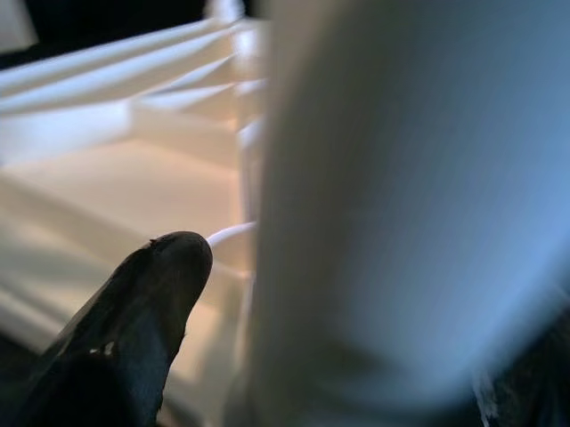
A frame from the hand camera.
Is the surface at x=152, y=289 less than 20 centimetres away from where the picture was taken? (Y/N)
Y.
What's the distance to the surface at x=184, y=303 from the camera position (cm)?
8.4 centimetres.
How far from the camera would you say the surface at x=153, y=402 is (cm)?
6.8 centimetres.
If I'm looking through this camera, how far away is the surface at x=337, y=60 (cm)?
6.4 centimetres.
What depth does the camera see the surface at x=362, y=117 at (cm)?
6.2 centimetres.
